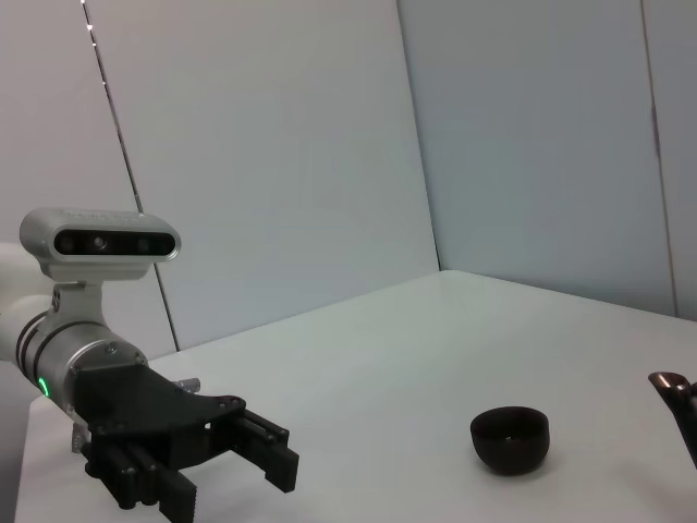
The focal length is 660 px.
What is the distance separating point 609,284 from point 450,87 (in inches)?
13.14

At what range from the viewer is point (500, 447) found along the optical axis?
1.390 feet

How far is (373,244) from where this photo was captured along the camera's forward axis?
0.96 metres

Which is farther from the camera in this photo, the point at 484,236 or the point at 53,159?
the point at 484,236

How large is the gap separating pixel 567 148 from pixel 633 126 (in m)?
0.09

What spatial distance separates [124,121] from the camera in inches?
31.65

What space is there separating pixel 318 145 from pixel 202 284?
24.7 cm

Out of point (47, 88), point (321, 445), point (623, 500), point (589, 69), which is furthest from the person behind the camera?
point (47, 88)

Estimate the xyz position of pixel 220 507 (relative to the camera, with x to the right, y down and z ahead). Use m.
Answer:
(-0.094, 0.171, 0.465)

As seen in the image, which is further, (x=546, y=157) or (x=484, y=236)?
(x=484, y=236)

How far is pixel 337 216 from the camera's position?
936 mm

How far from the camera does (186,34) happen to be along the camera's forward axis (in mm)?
819

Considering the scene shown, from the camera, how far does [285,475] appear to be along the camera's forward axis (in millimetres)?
358

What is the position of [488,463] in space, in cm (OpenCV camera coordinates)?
(8.7, 13.1, 43.5)

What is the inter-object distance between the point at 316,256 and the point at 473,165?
25.0 cm

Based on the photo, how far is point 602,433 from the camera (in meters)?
0.47

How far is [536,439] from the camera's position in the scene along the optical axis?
1.381ft

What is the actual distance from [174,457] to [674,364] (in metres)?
0.41

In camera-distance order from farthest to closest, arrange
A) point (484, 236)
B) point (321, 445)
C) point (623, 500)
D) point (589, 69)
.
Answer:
point (484, 236), point (589, 69), point (321, 445), point (623, 500)

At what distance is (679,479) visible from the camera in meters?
0.40

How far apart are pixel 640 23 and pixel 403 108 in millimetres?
393

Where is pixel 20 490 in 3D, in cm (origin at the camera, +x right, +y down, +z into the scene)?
(-27.7, 18.8, 54.8)
